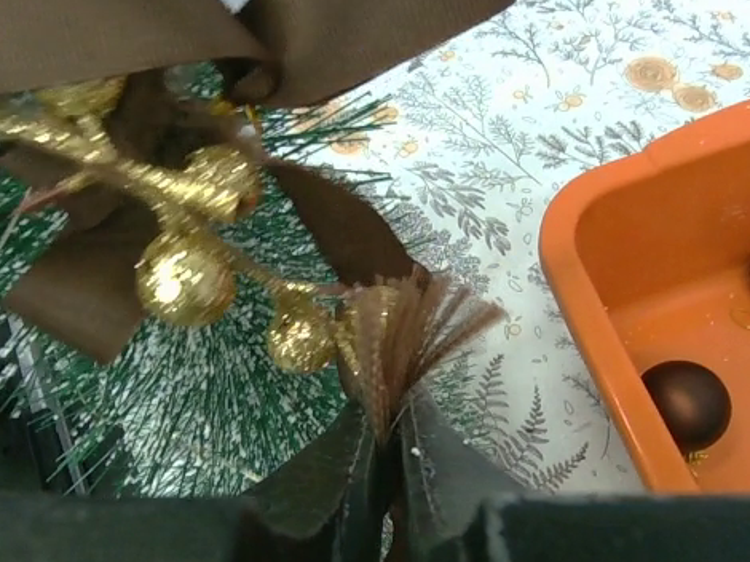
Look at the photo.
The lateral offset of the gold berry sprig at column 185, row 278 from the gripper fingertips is 0.04 m left.
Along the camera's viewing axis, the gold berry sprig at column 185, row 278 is 0.12 m out.
